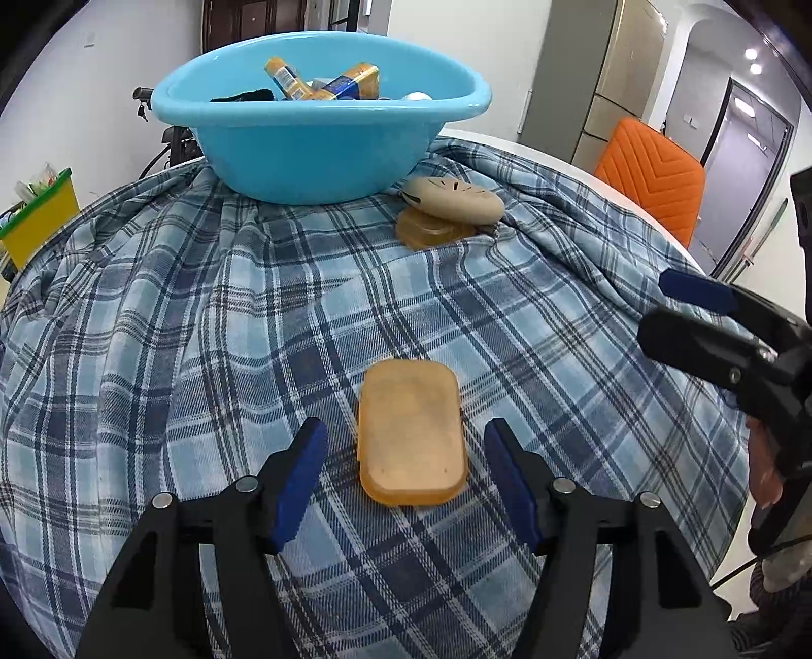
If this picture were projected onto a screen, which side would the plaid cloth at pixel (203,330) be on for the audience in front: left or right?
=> left
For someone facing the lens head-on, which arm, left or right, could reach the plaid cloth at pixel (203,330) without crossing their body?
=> right
